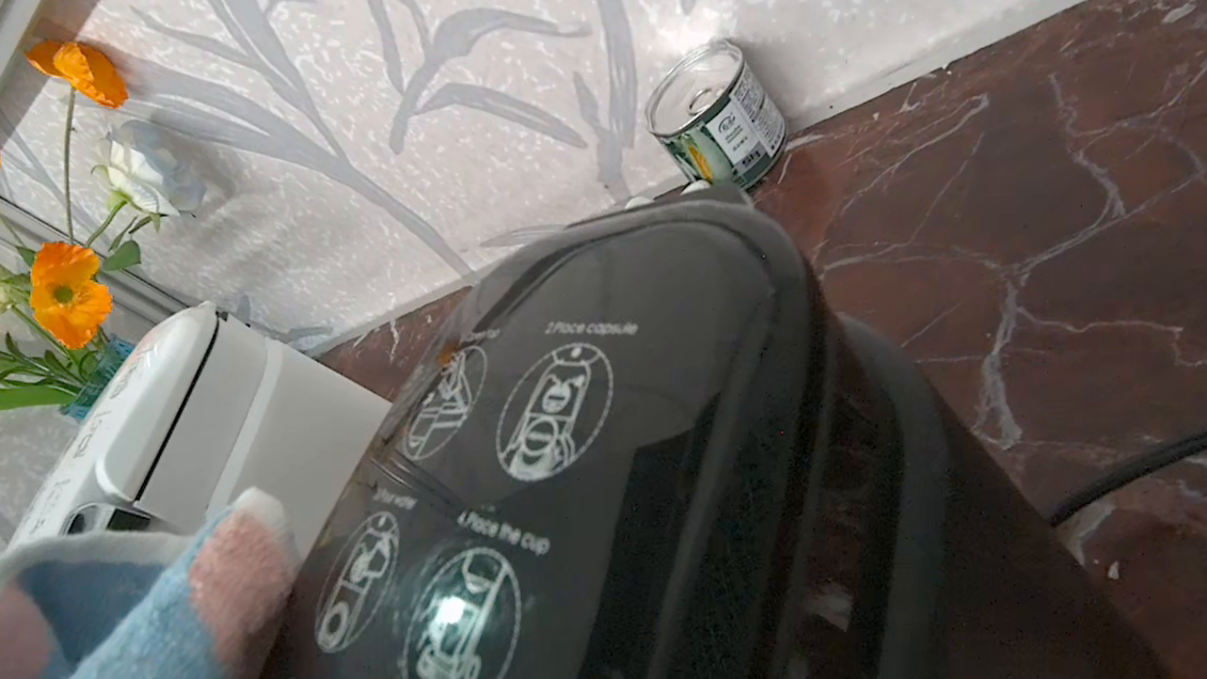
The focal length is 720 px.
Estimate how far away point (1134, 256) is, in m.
0.302
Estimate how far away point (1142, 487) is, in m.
0.262
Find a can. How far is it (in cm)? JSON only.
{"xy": [715, 117], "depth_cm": 44.8}
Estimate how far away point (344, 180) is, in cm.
66.4
